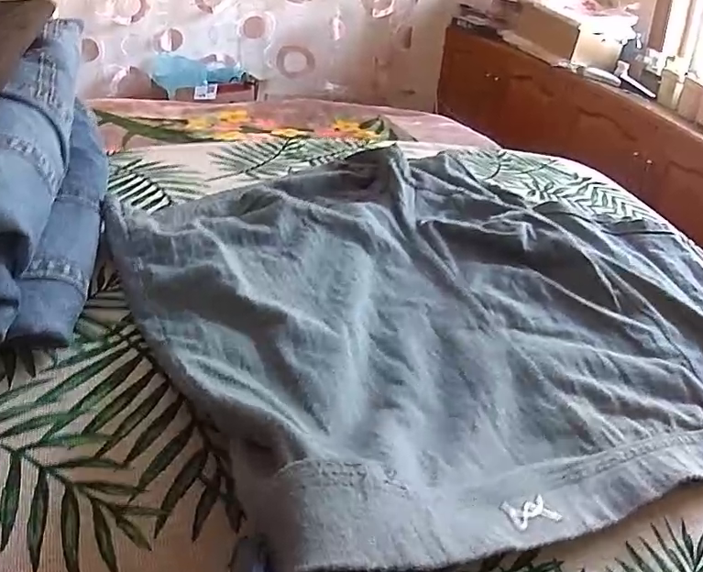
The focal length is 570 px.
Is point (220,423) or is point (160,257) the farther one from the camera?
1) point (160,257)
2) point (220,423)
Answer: 1)
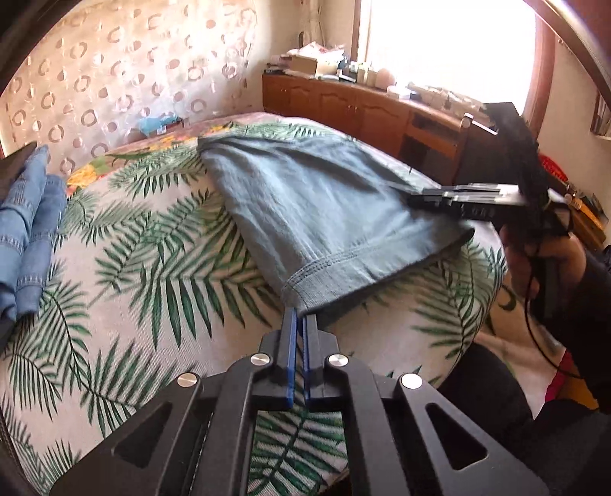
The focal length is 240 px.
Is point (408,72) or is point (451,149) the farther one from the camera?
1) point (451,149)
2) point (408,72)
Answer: 2)
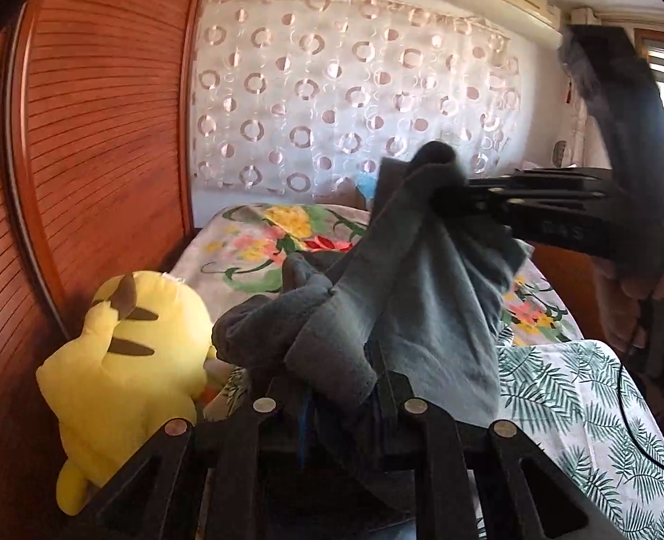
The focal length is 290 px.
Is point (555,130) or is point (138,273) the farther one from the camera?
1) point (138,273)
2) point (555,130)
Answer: 2)
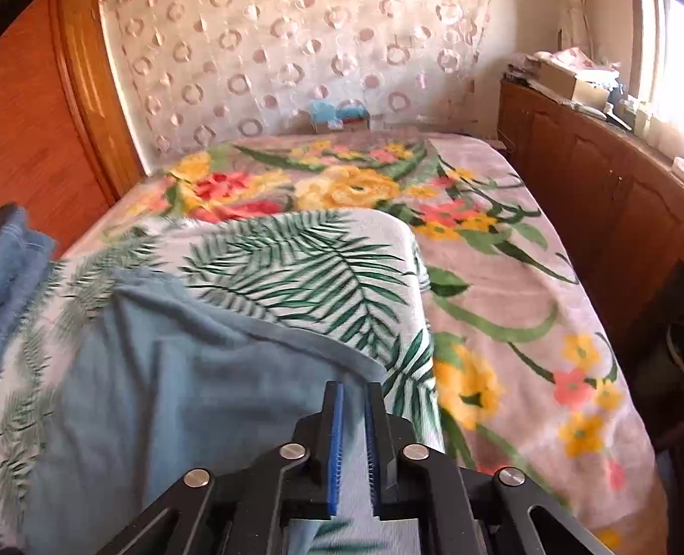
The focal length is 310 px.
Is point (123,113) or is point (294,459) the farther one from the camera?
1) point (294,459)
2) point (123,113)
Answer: 2)
